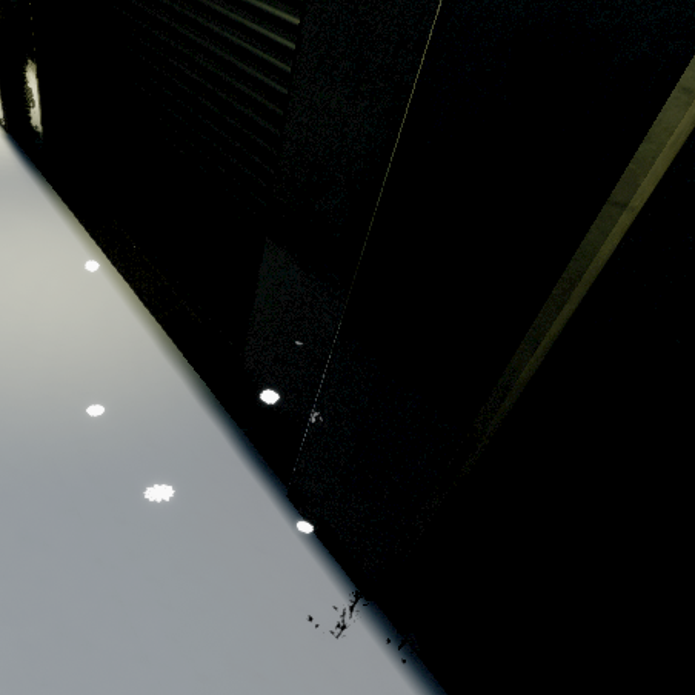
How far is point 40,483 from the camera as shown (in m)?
3.19

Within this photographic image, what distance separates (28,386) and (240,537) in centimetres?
203

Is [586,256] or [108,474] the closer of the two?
[586,256]

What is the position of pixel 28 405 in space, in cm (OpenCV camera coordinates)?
(-234, 42, 362)

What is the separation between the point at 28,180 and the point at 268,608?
6069mm

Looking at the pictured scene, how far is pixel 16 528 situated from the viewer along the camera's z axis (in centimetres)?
294

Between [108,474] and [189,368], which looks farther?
[189,368]

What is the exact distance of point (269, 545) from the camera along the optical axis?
3266mm

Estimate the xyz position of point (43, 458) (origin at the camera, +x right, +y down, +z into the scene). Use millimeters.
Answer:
(-2047, 753, 3322)

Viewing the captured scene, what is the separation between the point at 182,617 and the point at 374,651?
1143 mm

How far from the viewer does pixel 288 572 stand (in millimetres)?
3156

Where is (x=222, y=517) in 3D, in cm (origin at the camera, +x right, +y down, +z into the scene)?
(-85, 115, 333)

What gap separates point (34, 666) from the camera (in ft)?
8.02

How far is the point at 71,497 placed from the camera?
10.4 feet

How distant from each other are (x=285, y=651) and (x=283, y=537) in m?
0.71

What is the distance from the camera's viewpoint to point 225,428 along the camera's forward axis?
3.94 meters

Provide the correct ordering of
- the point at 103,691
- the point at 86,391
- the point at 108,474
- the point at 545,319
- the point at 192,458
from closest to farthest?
the point at 545,319, the point at 103,691, the point at 108,474, the point at 192,458, the point at 86,391

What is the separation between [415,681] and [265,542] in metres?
1.23

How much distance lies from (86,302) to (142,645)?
10.5ft

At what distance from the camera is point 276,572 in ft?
10.3

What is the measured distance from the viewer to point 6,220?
5.42 metres

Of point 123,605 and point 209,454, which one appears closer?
point 123,605

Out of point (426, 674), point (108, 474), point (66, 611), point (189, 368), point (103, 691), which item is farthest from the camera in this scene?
point (189, 368)
